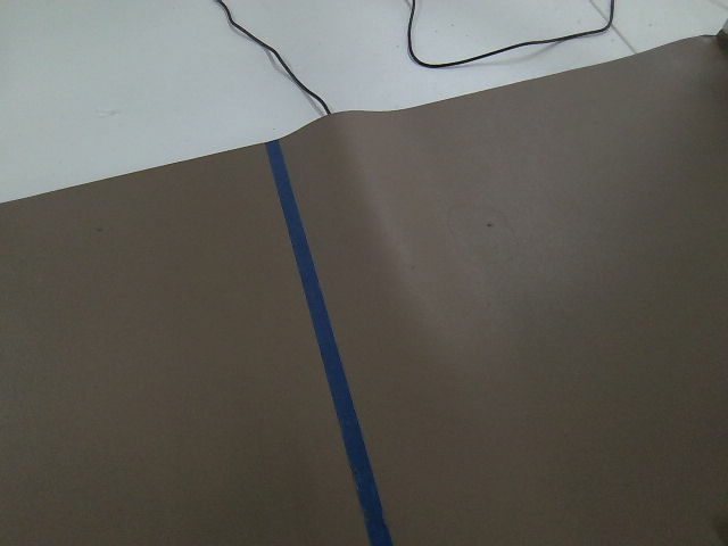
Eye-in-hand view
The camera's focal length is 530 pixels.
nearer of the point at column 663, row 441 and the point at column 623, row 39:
point at column 663, row 441
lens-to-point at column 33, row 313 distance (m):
0.318
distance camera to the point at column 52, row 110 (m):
0.556
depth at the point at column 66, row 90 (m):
0.571
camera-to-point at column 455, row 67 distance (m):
0.573
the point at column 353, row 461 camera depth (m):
0.268
